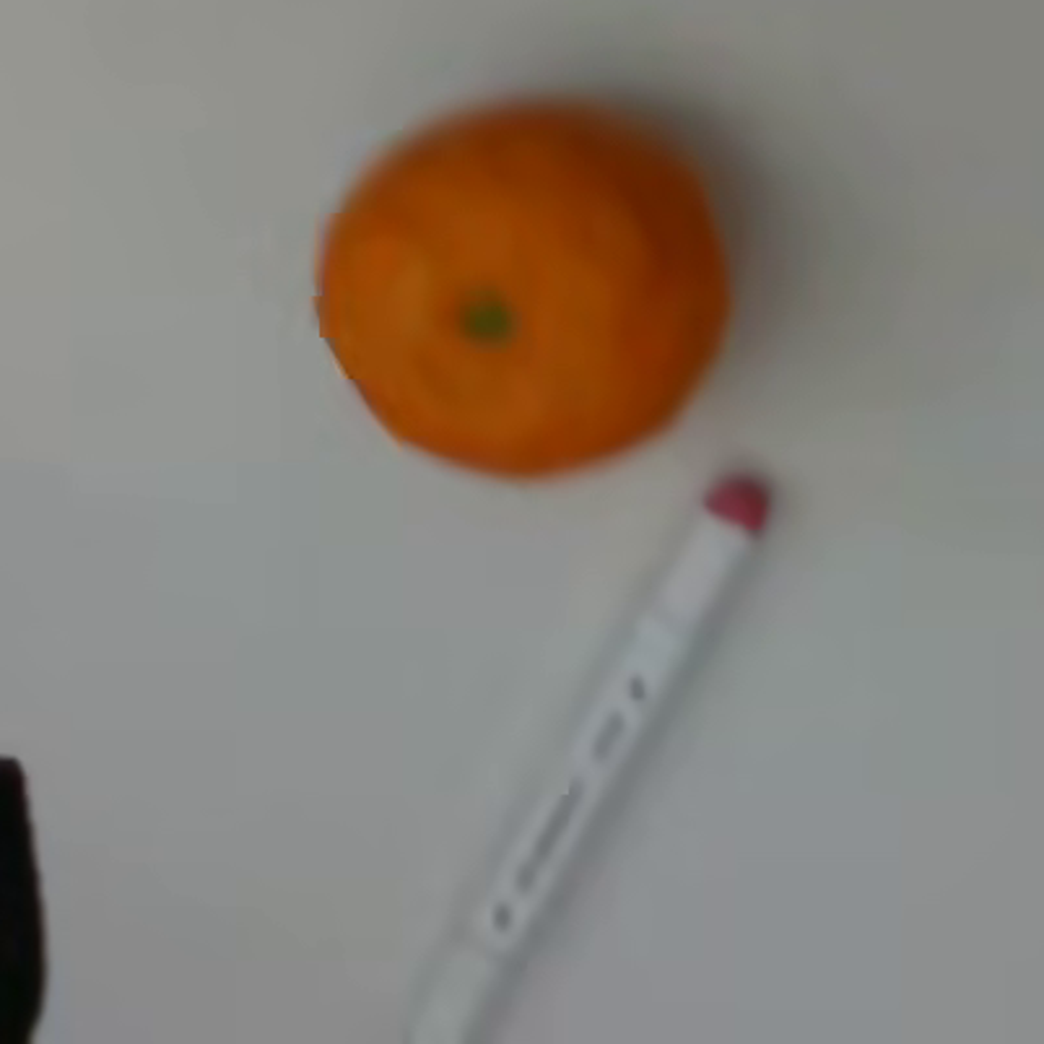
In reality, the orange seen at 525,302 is 7.1 cm wide.
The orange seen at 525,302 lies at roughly 25.5 cm from the camera.
